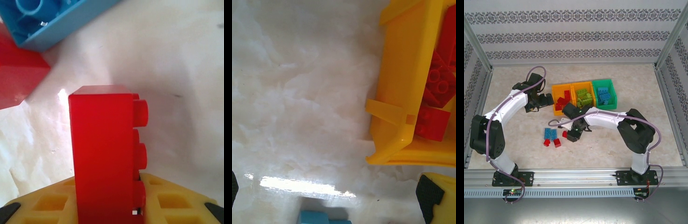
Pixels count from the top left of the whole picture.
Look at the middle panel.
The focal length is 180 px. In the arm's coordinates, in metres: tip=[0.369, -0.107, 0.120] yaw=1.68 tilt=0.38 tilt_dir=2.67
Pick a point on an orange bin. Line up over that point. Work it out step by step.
Orange bin: at (397, 93)
Going straight down, the gripper lands at: (304, 132)
Offset right in the picture ≈ 0.070 m
Offset up in the picture ≈ 0.043 m
Picture right, in the arm's axes = (cos(yaw), sin(yaw)) = (cos(1.68), sin(1.68)) = (-0.109, 0.994)
Picture up, in the arm's axes = (-sin(yaw), cos(yaw)) = (-0.994, -0.109)
Move = offset right · picture right + offset up · picture up = 0.070 · (-0.109, 0.994) + 0.043 · (-0.994, -0.109) = (-0.050, 0.065) m
Target = tip + move = (0.369, -0.107) + (-0.050, 0.065) = (0.319, -0.042) m
Distance to move = √((-0.050)² + 0.065²) = 0.082 m
Lined up before the move (within 0.02 m)? 0.082 ≥ 0.02, so no
